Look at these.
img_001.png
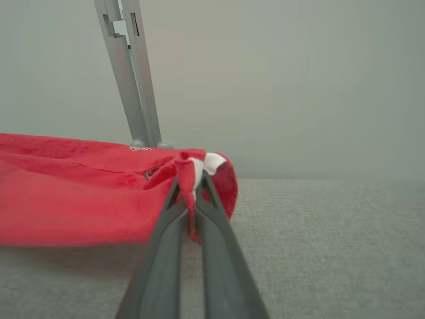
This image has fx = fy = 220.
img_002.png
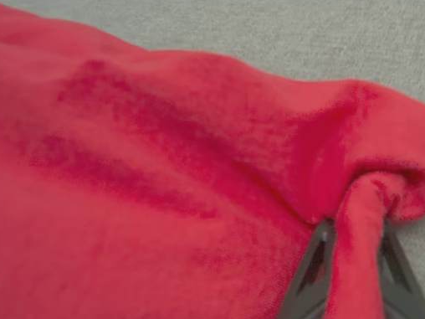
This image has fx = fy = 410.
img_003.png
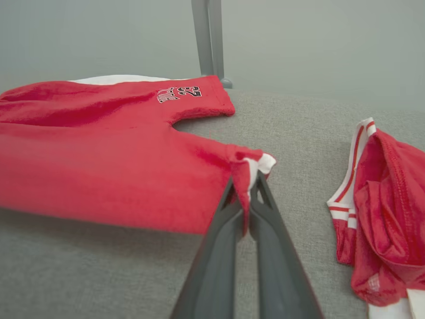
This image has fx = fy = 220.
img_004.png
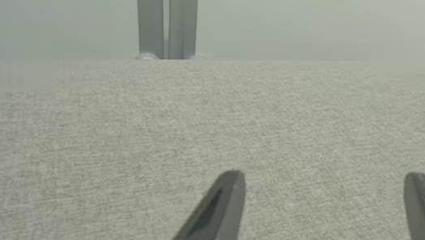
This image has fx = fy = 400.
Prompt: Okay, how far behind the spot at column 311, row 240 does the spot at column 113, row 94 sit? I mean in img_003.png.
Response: Approximately 13.2 cm.

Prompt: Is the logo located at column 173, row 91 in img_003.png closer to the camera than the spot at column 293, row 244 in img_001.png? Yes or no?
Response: No.

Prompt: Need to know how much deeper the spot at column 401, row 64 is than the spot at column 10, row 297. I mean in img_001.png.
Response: Approximately 27.6 cm.

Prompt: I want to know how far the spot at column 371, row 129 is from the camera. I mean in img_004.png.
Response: Approximately 23.6 cm.

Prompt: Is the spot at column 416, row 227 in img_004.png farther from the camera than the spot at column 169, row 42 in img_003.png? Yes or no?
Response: No.

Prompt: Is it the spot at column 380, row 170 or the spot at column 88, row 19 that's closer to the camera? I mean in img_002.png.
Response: The spot at column 380, row 170.

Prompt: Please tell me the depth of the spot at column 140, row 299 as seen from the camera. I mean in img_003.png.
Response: Approximately 16.3 cm.

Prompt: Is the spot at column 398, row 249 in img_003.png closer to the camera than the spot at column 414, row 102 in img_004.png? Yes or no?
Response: Yes.

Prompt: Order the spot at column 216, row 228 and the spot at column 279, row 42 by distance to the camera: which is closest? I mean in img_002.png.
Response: The spot at column 216, row 228.

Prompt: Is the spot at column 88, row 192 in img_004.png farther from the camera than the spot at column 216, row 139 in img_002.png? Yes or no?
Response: Yes.

